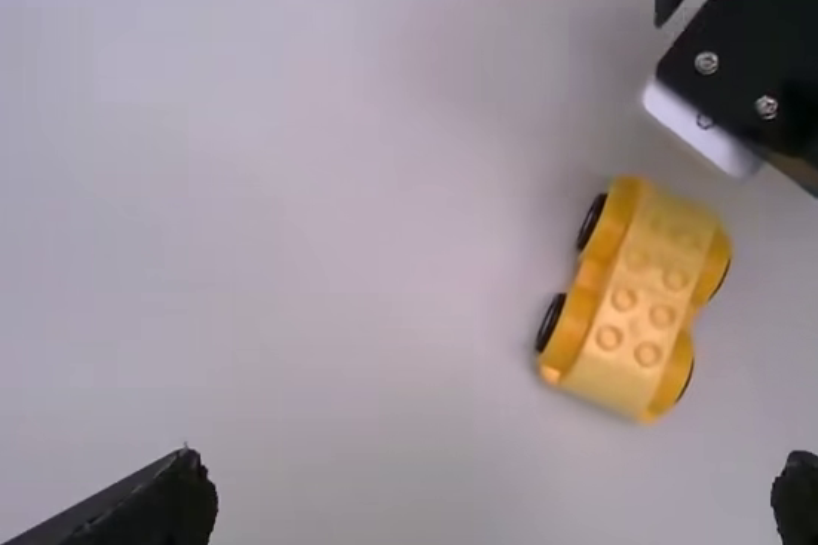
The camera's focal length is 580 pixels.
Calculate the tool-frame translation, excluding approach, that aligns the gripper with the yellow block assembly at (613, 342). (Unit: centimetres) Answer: right by 4.8 centimetres, down by 4.8 centimetres
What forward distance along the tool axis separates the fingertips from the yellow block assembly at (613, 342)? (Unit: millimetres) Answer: 117 millimetres
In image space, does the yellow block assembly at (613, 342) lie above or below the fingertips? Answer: above
